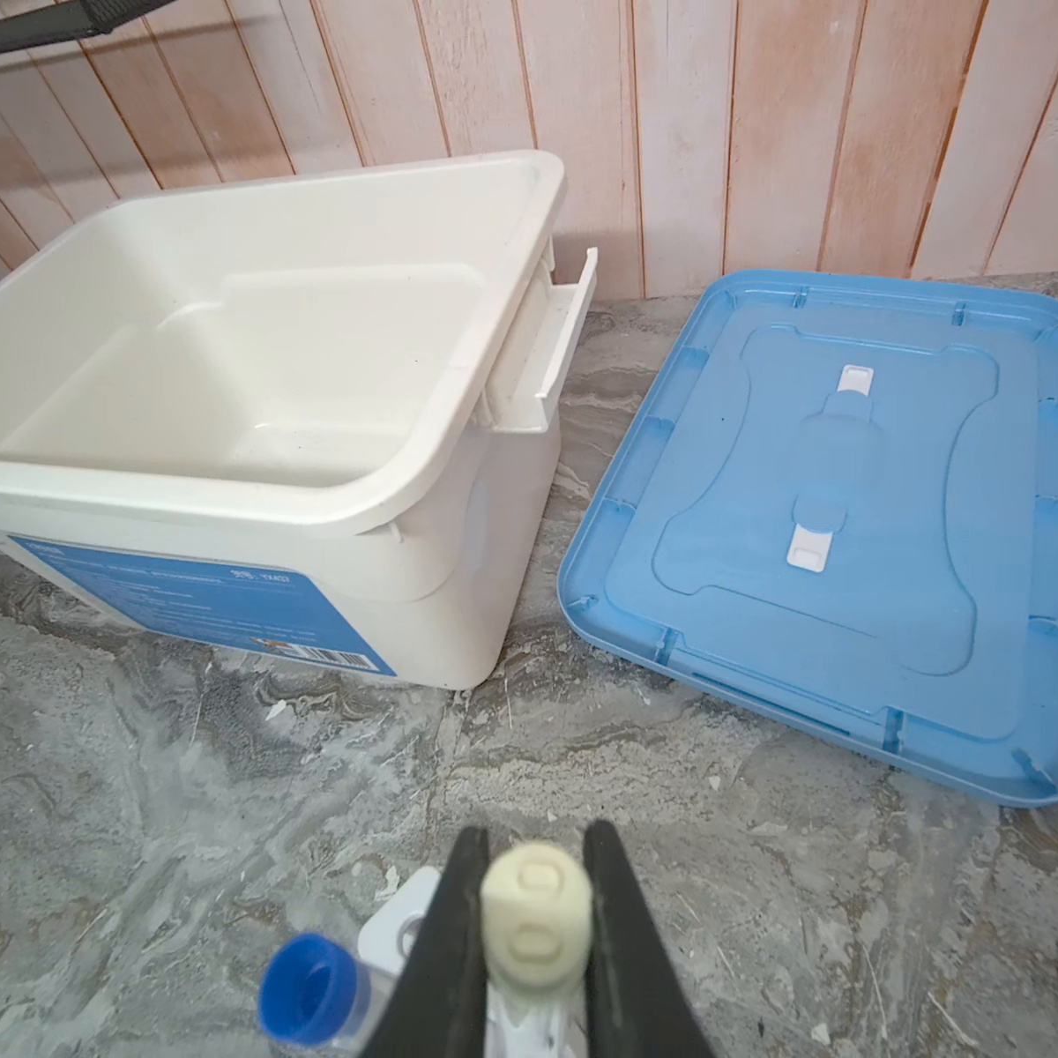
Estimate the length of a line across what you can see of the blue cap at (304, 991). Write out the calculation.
Real size: about 1.8 cm
Edge pixels: (267, 969), (348, 1017)
Size in the image = sqrt((348 - 267)^2 + (1017 - 969)^2) = 94 px
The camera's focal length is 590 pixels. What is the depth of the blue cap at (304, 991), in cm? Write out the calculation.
Depth = focal length * real size / size in the image = 590 * 1.8 / 94 = 11.3 cm
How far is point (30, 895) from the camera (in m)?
0.30
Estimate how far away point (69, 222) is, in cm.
58.1
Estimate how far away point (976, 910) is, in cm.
22.5
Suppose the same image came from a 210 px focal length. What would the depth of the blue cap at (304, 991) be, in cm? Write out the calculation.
Depth = focal length * real size / size in the image = 210 * 1.8 / 94 = 4.0 cm
